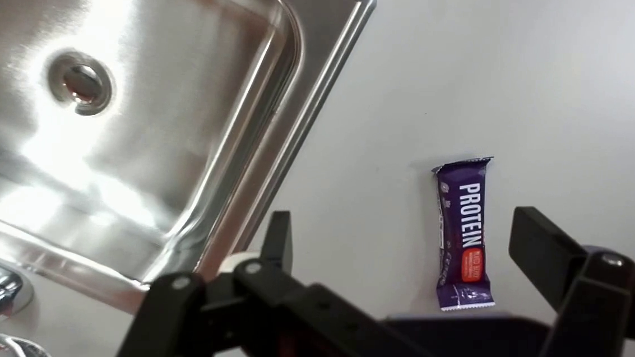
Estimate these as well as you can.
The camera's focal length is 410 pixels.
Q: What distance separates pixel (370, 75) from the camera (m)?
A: 0.331 m
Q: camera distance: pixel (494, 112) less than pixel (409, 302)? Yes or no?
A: yes
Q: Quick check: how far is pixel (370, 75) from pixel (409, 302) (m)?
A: 0.221 m
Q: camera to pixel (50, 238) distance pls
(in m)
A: 0.412 m
